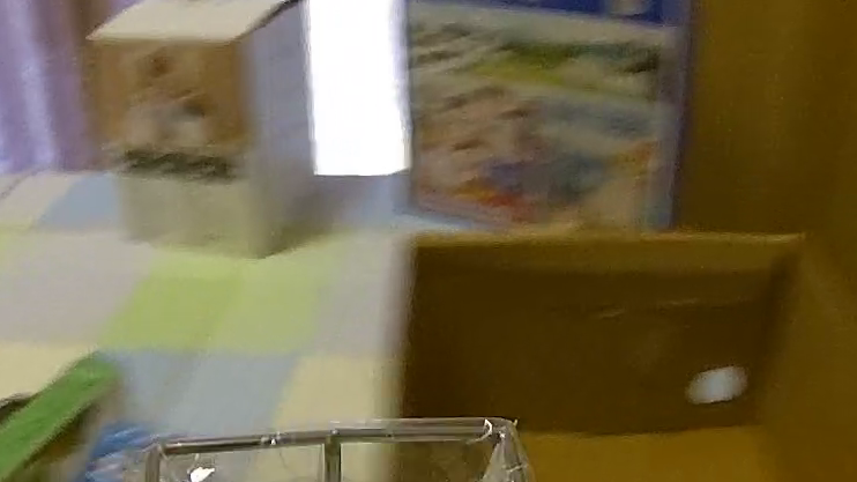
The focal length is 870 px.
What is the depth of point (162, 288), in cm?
65.9
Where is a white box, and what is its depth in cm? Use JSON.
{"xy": [206, 115], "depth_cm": 62.4}
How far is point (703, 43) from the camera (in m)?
0.689
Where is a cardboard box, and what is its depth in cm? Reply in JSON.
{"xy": [706, 402], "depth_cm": 47.0}
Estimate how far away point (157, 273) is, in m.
0.677
